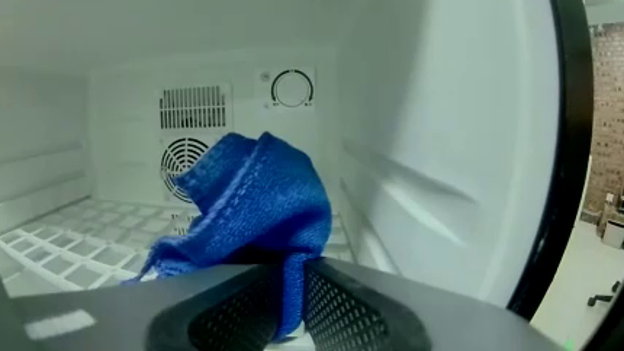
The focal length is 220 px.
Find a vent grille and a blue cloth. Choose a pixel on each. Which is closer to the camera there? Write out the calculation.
Vent grille: at (186, 108), depth ≈ 24.3 cm
Blue cloth: at (257, 193), depth ≈ 9.3 cm
Comparison: 9.3 < 24.3
Answer: blue cloth
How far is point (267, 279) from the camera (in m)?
0.086
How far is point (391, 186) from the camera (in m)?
0.096
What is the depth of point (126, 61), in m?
0.225
